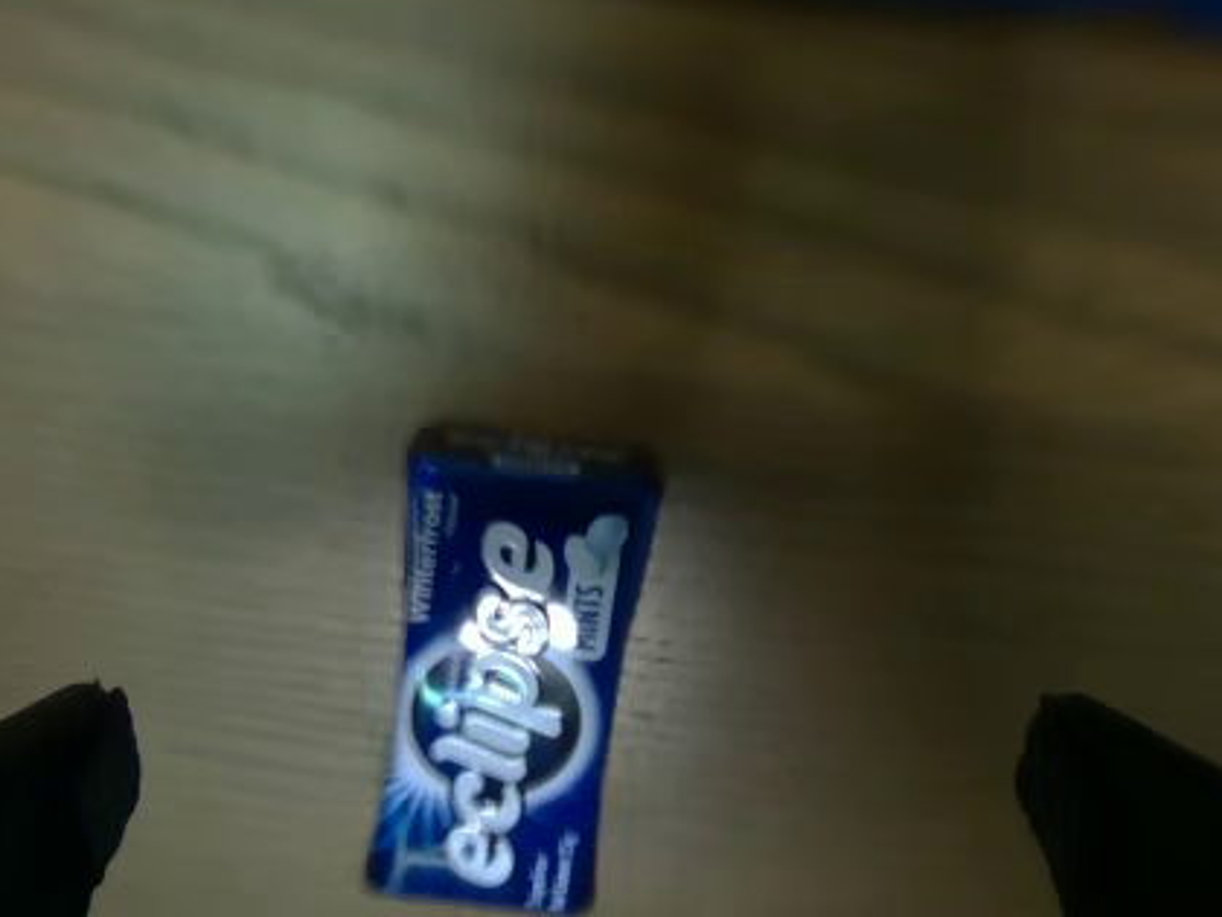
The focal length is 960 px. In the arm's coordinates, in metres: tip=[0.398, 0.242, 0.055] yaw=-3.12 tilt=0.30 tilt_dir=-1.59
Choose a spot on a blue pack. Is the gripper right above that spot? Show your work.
Blue pack: pixel (530, 510)
Spot straight below the gripper: (590, 557)
Error right in the picture ≈ -0.009 m
Error up in the picture ≈ 0.007 m
Picture right, in the arm's axes = (cos(yaw), sin(yaw)) = (cos(-3.12), sin(-3.12)) = (-1.000, -0.022)
Picture up, in the arm's axes = (-sin(yaw), cos(yaw)) = (0.022, -1.000)
Move = error right × picture right + error up × picture up = -0.009 × (-1.000, -0.022) + 0.007 × (0.022, -1.000) = (0.009, -0.007) m
Goal = tip + move = (0.398, 0.242) + (0.009, -0.007) = (0.407, 0.235) m
Distance to move = √(0.009² + (-0.007)²) = 0.011 m
Lined up (within 0.02 m)? 0.011 < 0.02, so yes
